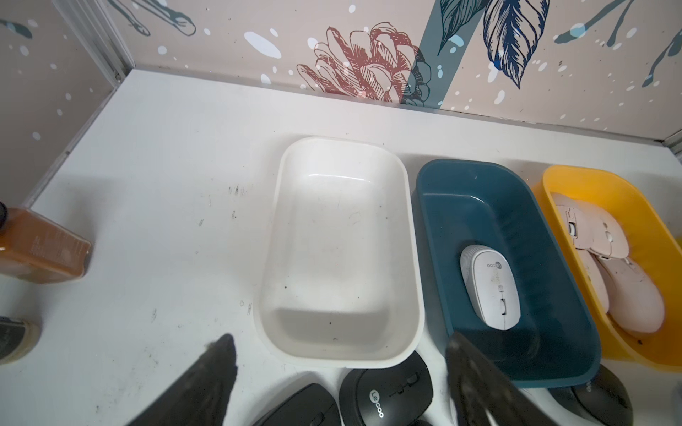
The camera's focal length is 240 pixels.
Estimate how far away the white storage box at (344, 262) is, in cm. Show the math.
Actual size ≈ 24.8 cm
Edges: (332, 366), (358, 142)
Size in pixels = √((358 − 332)² + (366 − 142)²) = 226 px
Depth = focal length × actual size / size in pixels = 240 × 24.8 / 226 = 26.3 cm
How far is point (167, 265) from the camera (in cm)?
28.4
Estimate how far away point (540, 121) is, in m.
0.54
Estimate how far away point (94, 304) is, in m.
0.26
